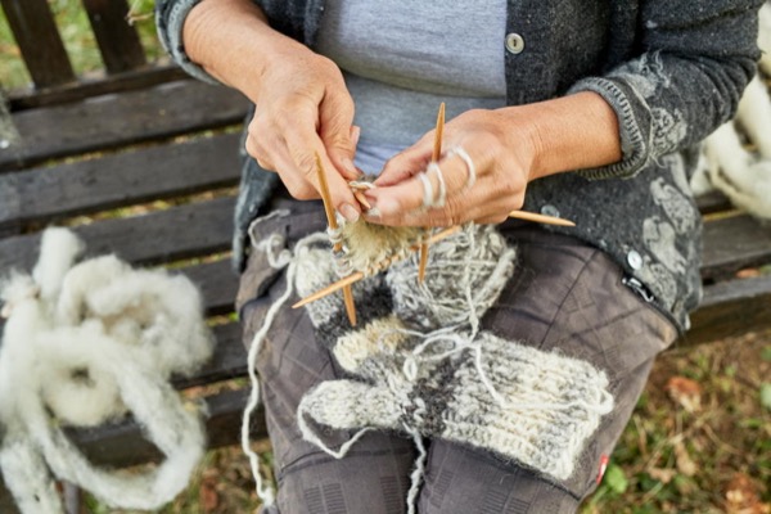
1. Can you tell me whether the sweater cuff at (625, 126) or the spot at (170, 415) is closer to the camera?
The sweater cuff at (625, 126)
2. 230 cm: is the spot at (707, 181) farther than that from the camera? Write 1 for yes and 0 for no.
0
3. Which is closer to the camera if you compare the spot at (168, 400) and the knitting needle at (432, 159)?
The knitting needle at (432, 159)
